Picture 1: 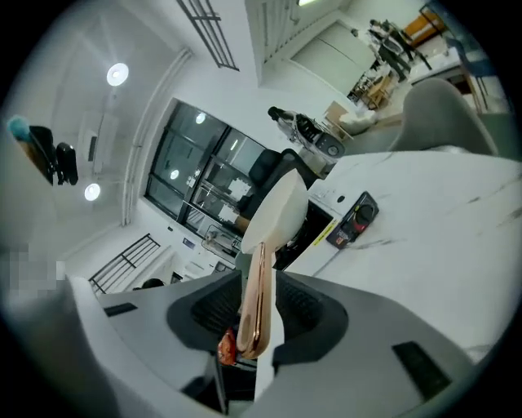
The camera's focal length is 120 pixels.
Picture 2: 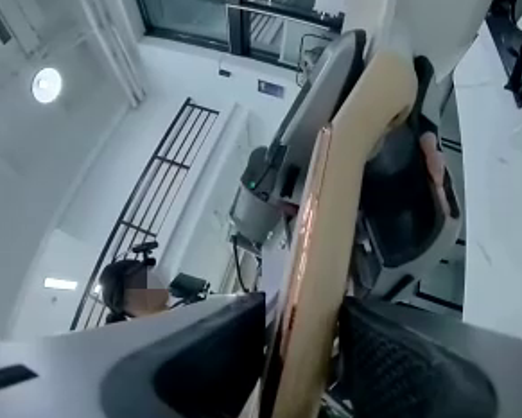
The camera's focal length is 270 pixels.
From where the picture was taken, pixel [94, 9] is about 300cm away.
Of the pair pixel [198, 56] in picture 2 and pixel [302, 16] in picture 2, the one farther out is pixel [198, 56] in picture 2.
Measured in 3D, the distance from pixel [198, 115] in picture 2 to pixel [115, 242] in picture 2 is 260cm.
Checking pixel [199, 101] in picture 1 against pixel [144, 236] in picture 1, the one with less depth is pixel [199, 101] in picture 1.
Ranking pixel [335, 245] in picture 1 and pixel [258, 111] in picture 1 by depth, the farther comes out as pixel [258, 111] in picture 1.
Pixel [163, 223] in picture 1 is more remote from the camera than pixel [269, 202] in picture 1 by 297cm.
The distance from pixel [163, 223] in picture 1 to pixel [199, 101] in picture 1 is 369cm.
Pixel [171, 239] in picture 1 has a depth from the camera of 362cm.
